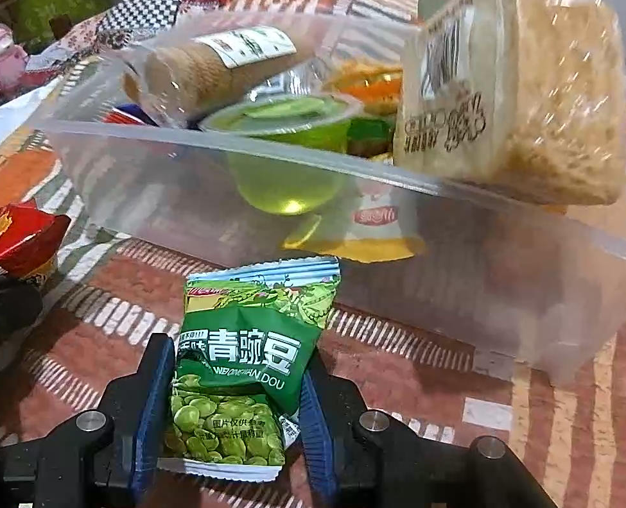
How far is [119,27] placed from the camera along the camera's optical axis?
799 millimetres

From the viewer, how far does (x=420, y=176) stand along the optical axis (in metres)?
0.105

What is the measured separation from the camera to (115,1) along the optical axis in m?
1.341

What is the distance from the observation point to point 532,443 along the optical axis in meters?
0.120

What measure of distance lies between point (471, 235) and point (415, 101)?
4.5cm

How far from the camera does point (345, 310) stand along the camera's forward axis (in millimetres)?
161

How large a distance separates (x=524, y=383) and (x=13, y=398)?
21.2 centimetres

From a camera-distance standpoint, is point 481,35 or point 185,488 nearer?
point 481,35

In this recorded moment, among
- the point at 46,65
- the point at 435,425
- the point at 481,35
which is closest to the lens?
the point at 481,35

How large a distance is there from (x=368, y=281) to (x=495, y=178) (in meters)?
0.077

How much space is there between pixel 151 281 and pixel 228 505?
0.104 metres

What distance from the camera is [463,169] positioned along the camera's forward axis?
8.5 cm

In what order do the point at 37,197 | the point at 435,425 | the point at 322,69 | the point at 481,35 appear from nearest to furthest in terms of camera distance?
the point at 481,35 < the point at 435,425 < the point at 322,69 < the point at 37,197

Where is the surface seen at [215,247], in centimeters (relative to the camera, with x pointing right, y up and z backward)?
(-4.1, 0.3, -16.5)

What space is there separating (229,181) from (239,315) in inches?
1.84

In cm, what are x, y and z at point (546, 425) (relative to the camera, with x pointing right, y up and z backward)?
(9.5, -6.5, -12.5)

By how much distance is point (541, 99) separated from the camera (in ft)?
0.215

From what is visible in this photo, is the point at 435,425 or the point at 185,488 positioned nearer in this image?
the point at 185,488

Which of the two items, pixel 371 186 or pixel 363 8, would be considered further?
pixel 363 8

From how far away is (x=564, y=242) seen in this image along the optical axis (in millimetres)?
95

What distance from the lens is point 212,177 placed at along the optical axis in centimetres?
13.0

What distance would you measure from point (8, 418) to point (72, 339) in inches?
1.84

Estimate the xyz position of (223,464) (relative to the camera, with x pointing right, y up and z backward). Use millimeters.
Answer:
(-21, -55, -91)
